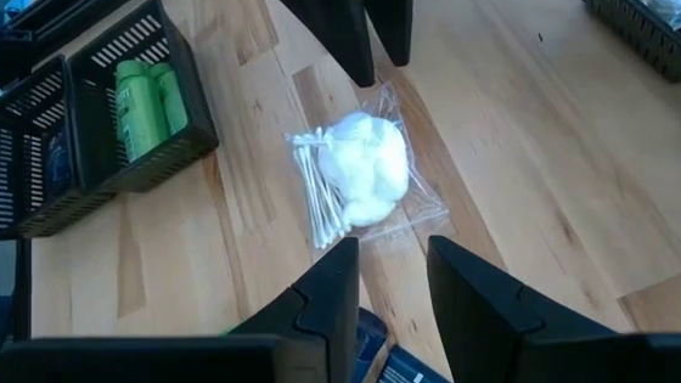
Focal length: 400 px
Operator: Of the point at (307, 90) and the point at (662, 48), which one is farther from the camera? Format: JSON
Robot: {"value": "point at (307, 90)"}
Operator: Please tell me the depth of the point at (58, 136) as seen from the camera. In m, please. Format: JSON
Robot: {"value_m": 0.416}
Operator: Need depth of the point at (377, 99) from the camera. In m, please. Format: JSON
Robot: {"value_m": 0.299}
